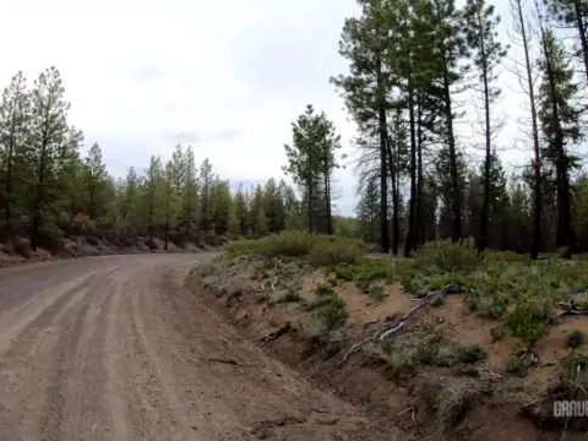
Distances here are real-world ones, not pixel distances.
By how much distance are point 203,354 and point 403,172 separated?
82.4 ft

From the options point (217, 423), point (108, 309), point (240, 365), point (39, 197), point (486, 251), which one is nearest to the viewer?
point (217, 423)

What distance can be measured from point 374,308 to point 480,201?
61.0m

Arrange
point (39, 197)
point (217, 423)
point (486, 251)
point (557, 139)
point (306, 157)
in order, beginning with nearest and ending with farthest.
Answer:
point (217, 423) → point (486, 251) → point (557, 139) → point (39, 197) → point (306, 157)

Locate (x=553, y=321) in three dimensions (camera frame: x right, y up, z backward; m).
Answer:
(3.26, -1.27, -6.74)

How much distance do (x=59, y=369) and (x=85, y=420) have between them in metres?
2.12

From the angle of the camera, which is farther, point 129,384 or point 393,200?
point 393,200

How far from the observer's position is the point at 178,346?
9482 millimetres

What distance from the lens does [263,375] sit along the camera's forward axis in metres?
8.15

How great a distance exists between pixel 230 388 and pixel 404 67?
2084 centimetres

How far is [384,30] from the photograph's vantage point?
26.5 m

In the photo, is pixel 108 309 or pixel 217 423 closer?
pixel 217 423

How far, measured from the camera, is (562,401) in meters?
5.07

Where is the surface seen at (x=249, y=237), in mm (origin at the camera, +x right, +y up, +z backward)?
(-6278, -2317, -74009)

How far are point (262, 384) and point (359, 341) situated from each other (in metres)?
1.75

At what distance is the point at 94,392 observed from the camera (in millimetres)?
6438

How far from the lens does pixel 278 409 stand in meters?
6.54

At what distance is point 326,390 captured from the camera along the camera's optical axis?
761 cm

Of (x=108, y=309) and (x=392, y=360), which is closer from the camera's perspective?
(x=392, y=360)

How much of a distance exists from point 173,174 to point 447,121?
174ft

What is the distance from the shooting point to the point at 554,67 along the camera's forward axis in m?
27.0

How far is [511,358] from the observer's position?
6.24 metres

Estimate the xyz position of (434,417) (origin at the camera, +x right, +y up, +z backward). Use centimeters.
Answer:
(157, -220, -597)
